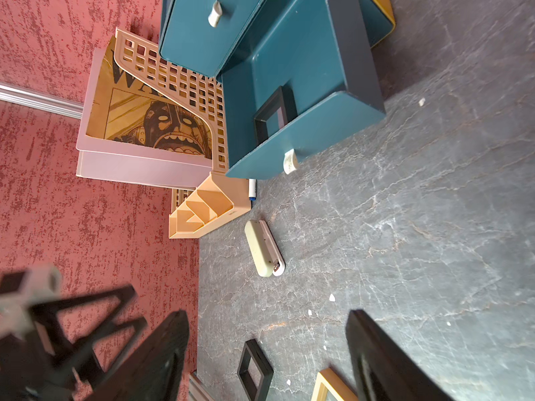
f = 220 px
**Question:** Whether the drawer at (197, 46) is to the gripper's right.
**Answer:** no

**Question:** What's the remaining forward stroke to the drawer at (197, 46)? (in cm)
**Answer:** 26.2 cm more.

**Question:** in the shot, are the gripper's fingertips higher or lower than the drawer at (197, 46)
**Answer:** In the shot, the gripper's fingertips appear lower than the drawer at (197, 46).

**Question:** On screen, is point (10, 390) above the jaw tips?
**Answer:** No.

